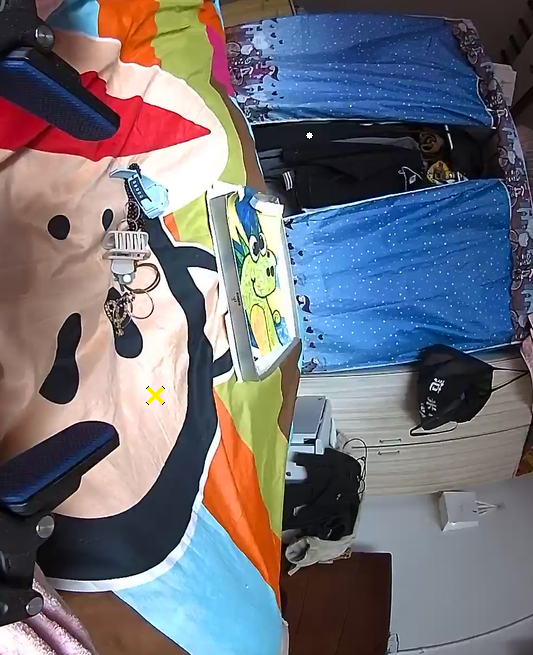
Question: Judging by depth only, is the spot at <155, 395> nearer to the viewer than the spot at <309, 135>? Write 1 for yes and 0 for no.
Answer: 1

